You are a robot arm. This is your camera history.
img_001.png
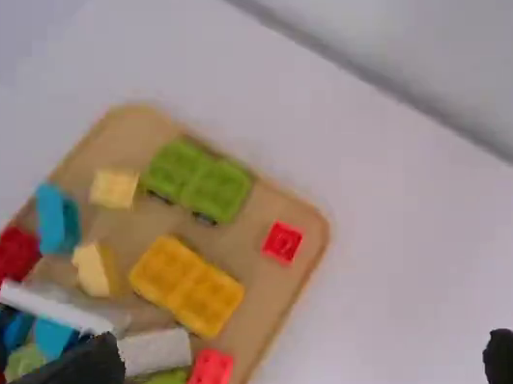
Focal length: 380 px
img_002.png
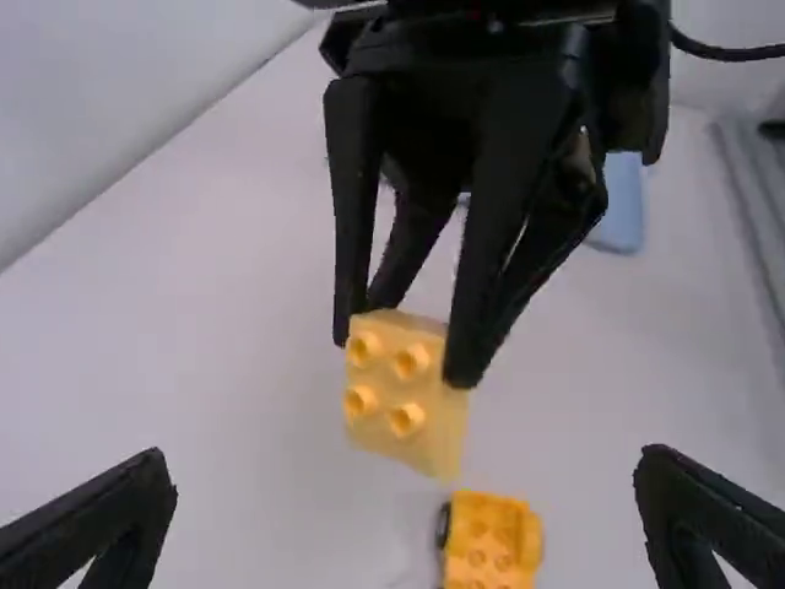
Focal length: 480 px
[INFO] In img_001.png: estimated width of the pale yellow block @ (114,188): 44 millimetres
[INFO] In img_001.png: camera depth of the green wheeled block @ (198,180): 376 millimetres
